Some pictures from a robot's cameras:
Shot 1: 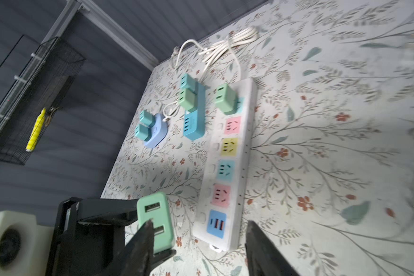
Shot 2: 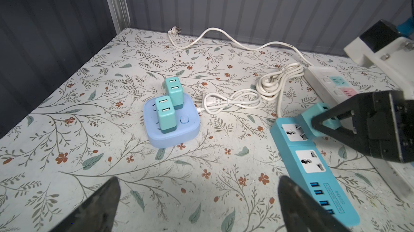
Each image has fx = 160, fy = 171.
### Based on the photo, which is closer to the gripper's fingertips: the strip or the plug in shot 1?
the plug

